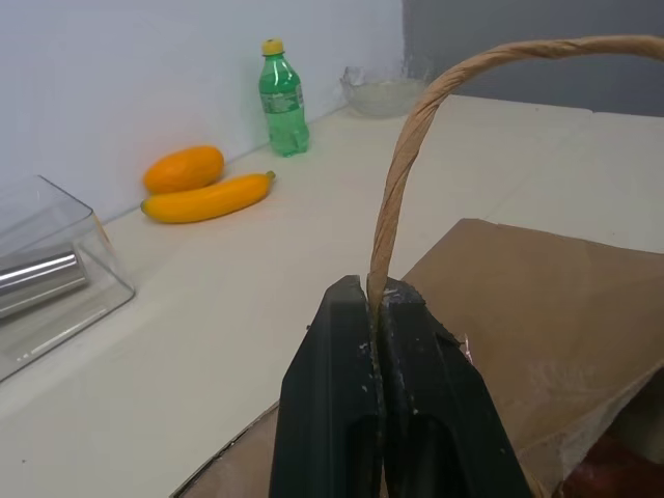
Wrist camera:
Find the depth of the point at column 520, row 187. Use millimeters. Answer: 464 millimeters.
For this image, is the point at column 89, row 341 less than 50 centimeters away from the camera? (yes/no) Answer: Yes.
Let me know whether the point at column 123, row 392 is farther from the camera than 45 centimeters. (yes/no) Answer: No.
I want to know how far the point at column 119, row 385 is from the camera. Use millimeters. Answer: 312 millimeters.
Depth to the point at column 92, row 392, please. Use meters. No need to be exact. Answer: 0.31 meters.
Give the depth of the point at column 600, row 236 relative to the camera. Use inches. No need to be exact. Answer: 14 inches.
